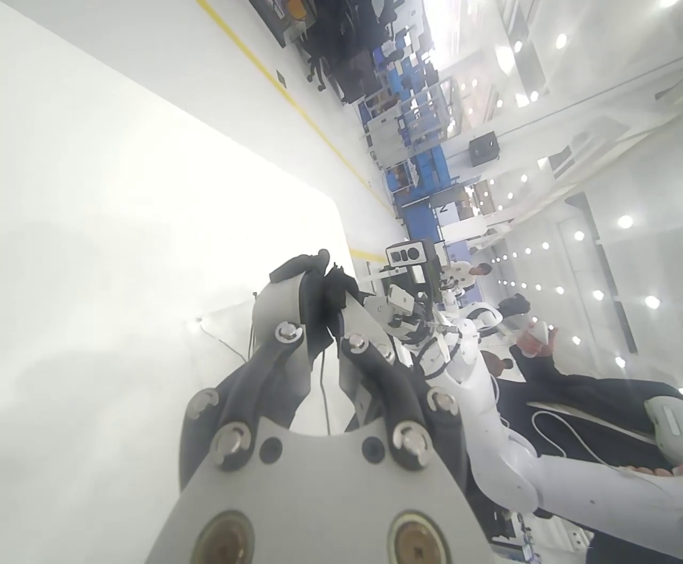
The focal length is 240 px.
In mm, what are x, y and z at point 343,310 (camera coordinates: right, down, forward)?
(7, 14, 110)

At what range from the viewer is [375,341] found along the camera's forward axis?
0.095m

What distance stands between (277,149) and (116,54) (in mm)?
1075

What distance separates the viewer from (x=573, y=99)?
4.258 meters

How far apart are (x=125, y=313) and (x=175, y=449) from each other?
0.140 metres

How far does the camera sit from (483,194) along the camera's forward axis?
574.7cm

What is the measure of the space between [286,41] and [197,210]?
317.4 centimetres

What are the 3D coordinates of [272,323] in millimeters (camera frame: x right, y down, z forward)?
(-25, 19, 105)

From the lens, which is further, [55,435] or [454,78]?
[454,78]

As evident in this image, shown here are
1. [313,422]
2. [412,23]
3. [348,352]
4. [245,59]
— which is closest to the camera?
[348,352]

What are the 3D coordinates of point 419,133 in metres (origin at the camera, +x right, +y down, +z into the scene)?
(1.883, -3.050, 4.942)

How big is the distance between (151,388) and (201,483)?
0.230 m

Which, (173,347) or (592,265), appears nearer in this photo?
(173,347)

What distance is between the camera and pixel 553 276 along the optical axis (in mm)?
5412

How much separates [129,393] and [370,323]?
0.238 meters

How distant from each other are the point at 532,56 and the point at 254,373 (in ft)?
24.288

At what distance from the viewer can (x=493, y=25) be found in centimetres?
459.4

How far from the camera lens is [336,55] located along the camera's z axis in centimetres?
313.8

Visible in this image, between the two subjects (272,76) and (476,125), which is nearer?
(272,76)

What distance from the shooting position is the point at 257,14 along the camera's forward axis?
2.135 meters

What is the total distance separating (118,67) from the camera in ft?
3.083

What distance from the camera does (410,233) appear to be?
5.713m

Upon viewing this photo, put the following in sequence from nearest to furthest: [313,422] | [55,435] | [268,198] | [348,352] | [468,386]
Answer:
[348,352], [55,435], [468,386], [313,422], [268,198]
